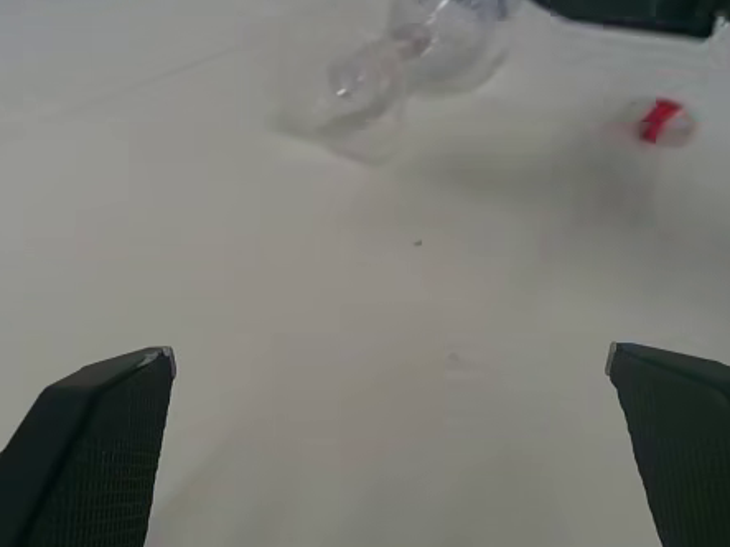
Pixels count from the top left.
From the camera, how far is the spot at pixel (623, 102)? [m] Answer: 0.393 meters
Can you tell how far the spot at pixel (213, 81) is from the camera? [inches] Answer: 14.1 inches
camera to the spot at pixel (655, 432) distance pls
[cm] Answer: 9.0 centimeters
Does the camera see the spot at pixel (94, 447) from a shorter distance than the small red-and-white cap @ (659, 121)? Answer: yes
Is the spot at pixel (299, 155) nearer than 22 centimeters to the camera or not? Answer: no
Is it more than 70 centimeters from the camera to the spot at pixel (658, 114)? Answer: no
